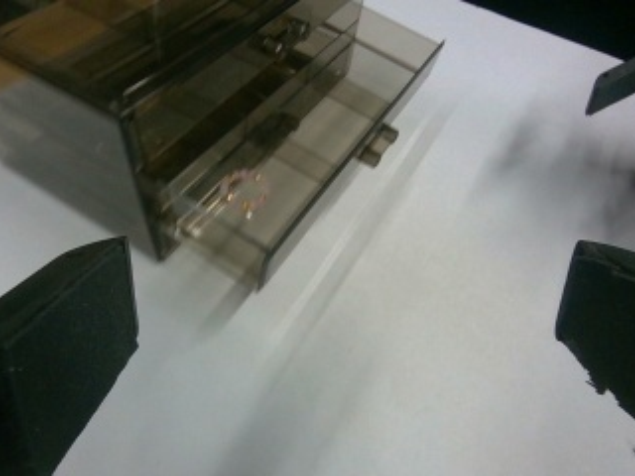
### How far back from the lens is the drawer at (322, 149)? Roughly is fine. Answer in a sentence.
Relative to the camera, the drawer at (322, 149) sits at a depth of 0.31 m.

### What's the spatial distance between the surface at (600, 371) and the drawer at (322, 149)? Roughly is fine. Answer in a sentence.
The actual distance between the surface at (600, 371) and the drawer at (322, 149) is close to 0.25 m.

### how far is it the surface at (304, 389) to the surface at (288, 244)
Roughly is fine. Answer in a sentence.
The actual distance between the surface at (304, 389) and the surface at (288, 244) is close to 0.07 m.

### Camera-to-surface at (600, 371) range? Roughly is fine. Answer in a sentence.
The camera is separated from the surface at (600, 371) by 0.08 m.

